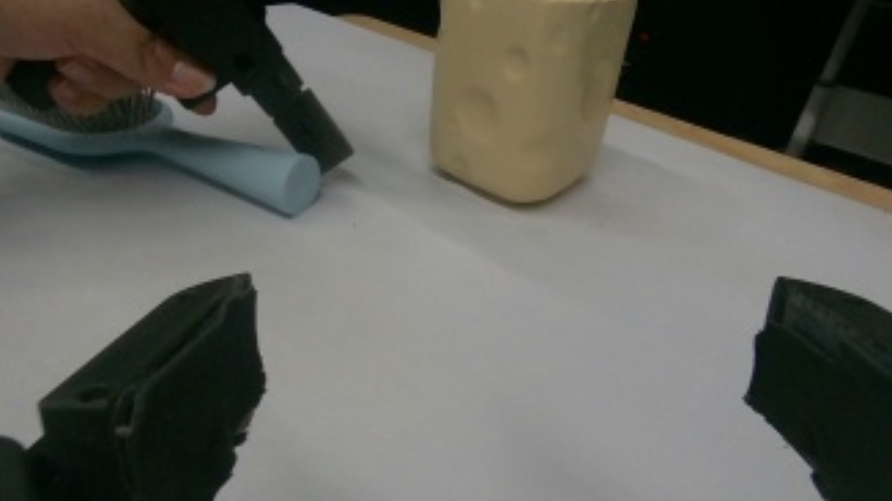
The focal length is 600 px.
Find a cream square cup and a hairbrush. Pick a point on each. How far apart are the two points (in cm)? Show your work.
Cream square cup: at (537, 17), depth ≈ 27.1 cm
Hairbrush: at (269, 176), depth ≈ 29.7 cm
Offset in the image plane ≈ 14.7 cm
Depth offset = 29.7 − 27.1 = 2.6 cm
Total distance = √(offset in the image plane² + depth offset²) = √(14.7² + 2.6²) = 14.9 cm
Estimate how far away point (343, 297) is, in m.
0.256
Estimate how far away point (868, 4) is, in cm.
138.7
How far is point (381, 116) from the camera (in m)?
0.426
